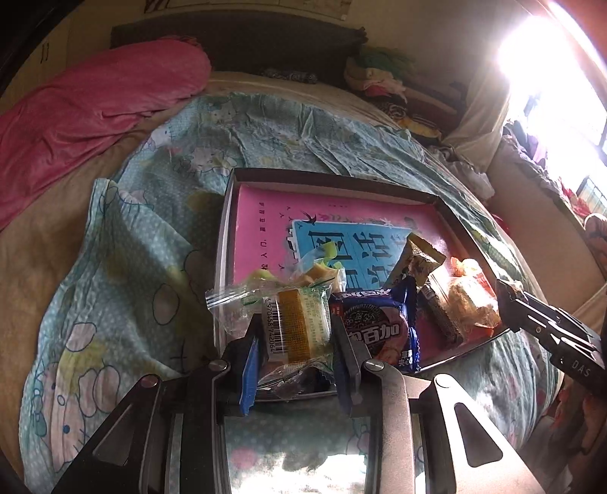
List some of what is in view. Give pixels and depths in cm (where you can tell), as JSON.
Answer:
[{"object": "blue cookie pack", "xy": [379, 330], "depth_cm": 12.9}, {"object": "shallow grey box", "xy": [428, 195], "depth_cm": 30.7}, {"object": "clear-wrapped yellow cake", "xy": [298, 330]}]

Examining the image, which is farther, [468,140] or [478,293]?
[468,140]

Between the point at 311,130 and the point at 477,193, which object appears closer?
the point at 311,130

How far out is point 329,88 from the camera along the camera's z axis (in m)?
1.25

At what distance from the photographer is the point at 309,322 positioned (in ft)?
0.33

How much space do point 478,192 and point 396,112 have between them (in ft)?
2.44

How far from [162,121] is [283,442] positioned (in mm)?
640

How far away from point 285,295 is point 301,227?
14.5 cm

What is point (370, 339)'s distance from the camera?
13.0cm

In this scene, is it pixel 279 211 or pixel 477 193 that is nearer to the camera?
pixel 279 211

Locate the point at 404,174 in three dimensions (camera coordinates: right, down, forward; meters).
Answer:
(0.222, -0.181, 0.433)

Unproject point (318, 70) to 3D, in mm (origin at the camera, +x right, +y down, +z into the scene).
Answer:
(153, -1469, 1377)

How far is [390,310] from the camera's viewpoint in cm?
13.0

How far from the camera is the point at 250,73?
1286mm

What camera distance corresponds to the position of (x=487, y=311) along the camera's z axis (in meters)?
0.16

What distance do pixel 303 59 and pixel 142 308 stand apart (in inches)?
76.98

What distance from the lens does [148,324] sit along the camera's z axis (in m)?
0.14

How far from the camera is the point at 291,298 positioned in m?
0.10
